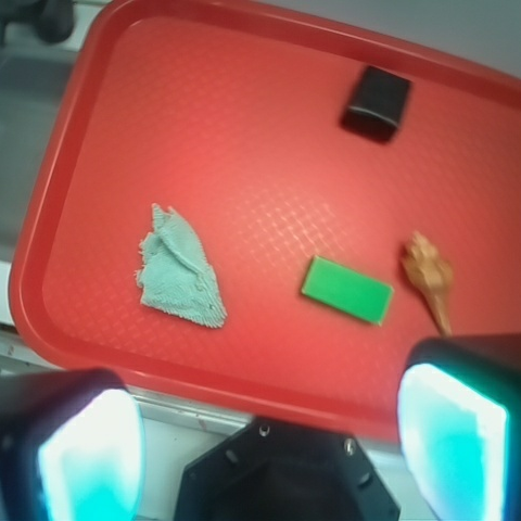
Query: Does the green block located at (359, 295) have a width below 2 in? Return a boolean.
Result: True
Query: Does the red tray located at (202, 107) need to move down or up in the image so that it reaches the green block located at (359, 295)?
Result: down
Query: From the camera's view, does the red tray located at (202, 107) sit to the right or to the left of the green block located at (359, 295)?
Result: left
